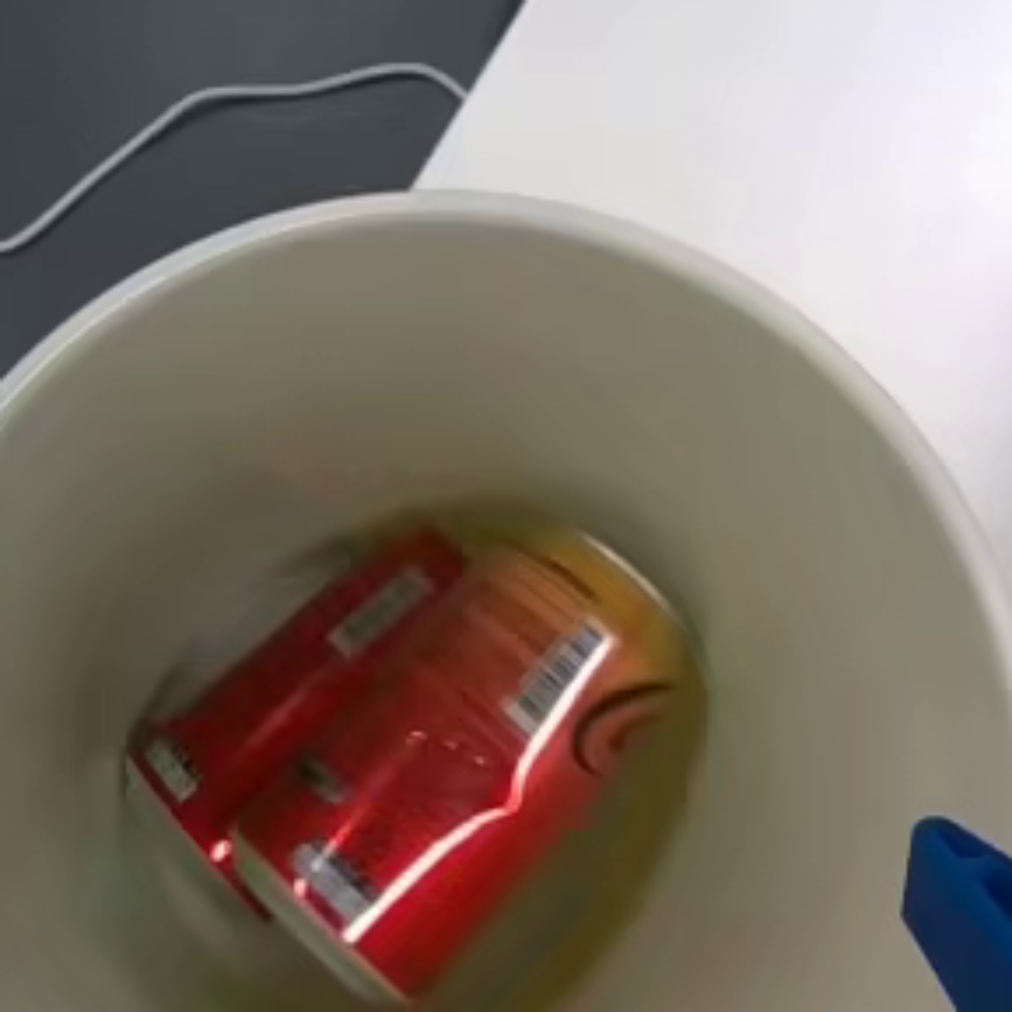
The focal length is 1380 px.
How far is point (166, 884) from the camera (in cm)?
39.0
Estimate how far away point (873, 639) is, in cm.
28.8
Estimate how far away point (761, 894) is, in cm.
33.5
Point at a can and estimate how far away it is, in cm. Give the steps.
Position in the image: (404, 828)
Edge pixels: (382, 676), (556, 838)
Span in the image = sqrt((556 - 382)^2 + (838 - 676)^2) = 238 px
Actual span ≈ 6.2 cm
Depth = focal length * actual span / span in the image = 1380 * 6.2 / 238 = 35.9 cm
